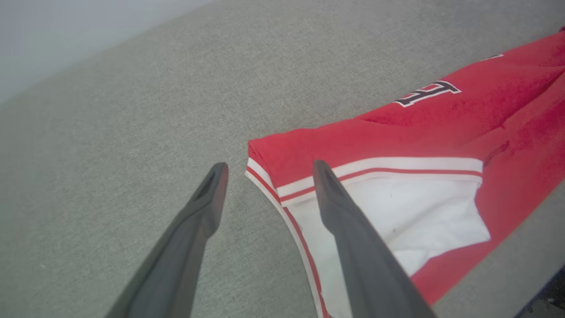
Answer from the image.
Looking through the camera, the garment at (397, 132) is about 0.202 m away.
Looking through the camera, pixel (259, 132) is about 0.215 m away.
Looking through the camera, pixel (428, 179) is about 0.185 m away.
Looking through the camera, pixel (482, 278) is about 0.170 m away.
